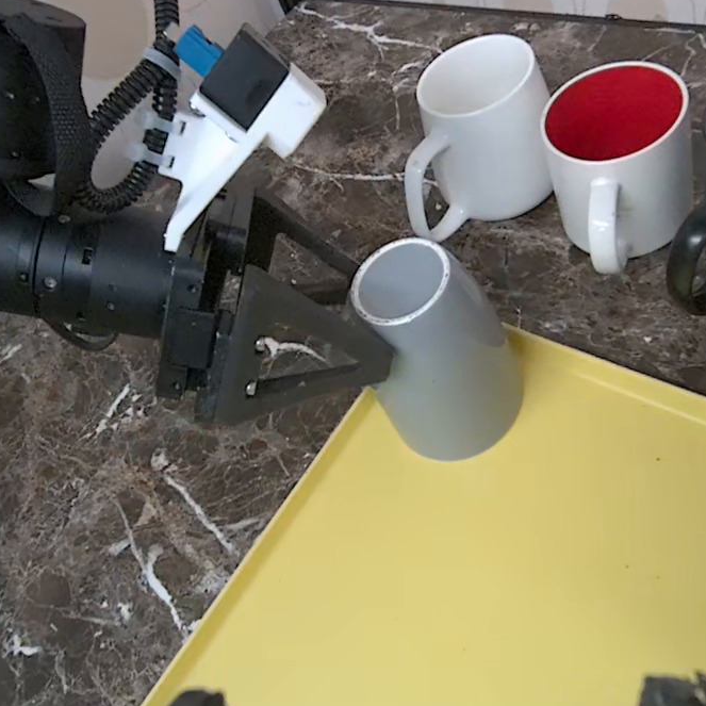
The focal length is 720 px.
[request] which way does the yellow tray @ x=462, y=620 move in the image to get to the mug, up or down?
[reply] up
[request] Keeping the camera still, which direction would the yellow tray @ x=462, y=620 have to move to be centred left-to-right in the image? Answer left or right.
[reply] left
